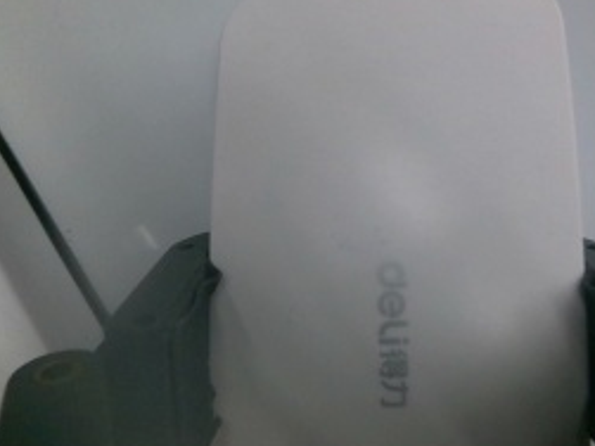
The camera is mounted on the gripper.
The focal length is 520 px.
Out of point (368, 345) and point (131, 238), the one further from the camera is point (131, 238).
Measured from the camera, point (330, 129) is 9 centimeters away.
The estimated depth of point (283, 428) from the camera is 8 centimeters.
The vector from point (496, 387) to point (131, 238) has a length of 8 centimeters.
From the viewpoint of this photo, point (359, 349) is 8 centimeters away.
